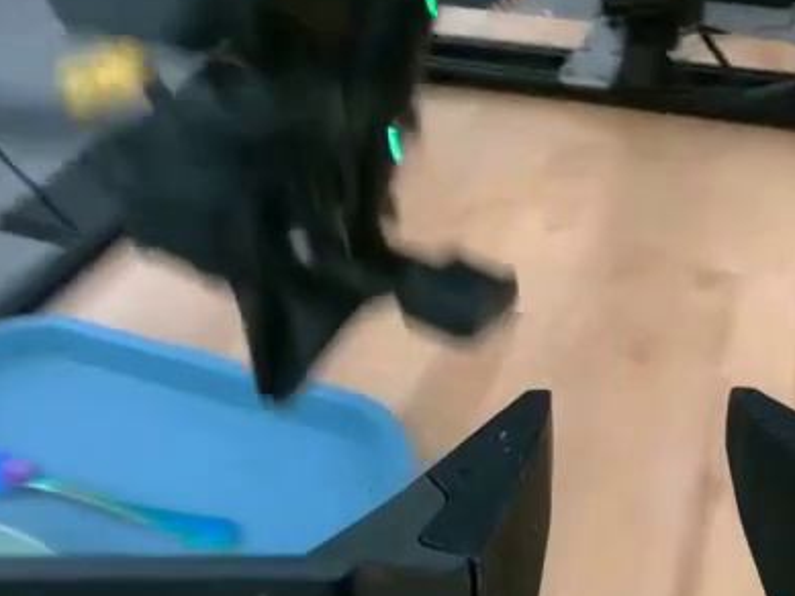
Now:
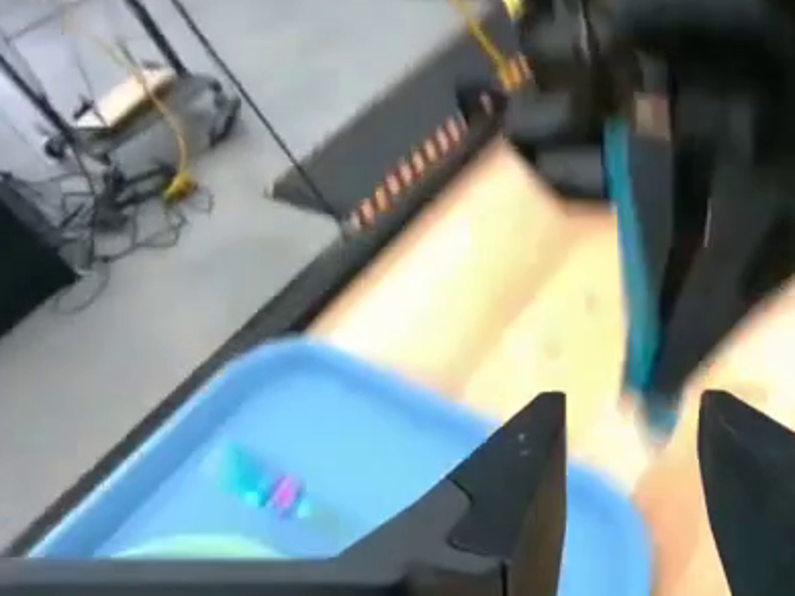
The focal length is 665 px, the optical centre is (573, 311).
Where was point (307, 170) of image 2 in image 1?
[47, 192]
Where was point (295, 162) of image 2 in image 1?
[32, 185]
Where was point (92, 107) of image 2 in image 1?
out of view
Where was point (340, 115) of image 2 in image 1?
[84, 137]
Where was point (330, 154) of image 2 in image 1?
[72, 178]
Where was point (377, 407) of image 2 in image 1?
[122, 375]
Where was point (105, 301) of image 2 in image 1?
out of view
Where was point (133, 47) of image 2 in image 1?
out of view
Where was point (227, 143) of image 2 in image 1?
out of view
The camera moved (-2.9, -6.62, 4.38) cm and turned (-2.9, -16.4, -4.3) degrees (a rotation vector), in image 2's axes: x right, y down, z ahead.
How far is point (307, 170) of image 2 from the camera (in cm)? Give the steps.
Same point in image 1: (47, 192)
Lens distortion: too large to triangulate
Depth ≈ 228.5 cm
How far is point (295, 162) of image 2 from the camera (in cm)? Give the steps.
Same point in image 1: (32, 185)
Lens distortion: too large to triangulate
Depth ≈ 235.1 cm
